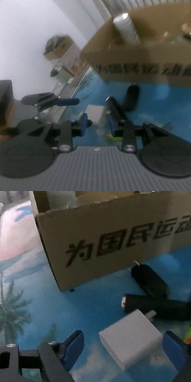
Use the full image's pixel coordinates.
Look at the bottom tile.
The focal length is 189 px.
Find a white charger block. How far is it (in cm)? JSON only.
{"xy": [130, 345], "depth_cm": 16.9}
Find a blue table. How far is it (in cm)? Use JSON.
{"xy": [25, 300], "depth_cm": 23.5}
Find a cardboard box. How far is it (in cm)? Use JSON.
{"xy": [134, 237], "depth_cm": 22.9}
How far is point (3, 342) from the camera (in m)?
0.192
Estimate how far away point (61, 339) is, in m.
0.199
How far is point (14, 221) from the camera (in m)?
0.387
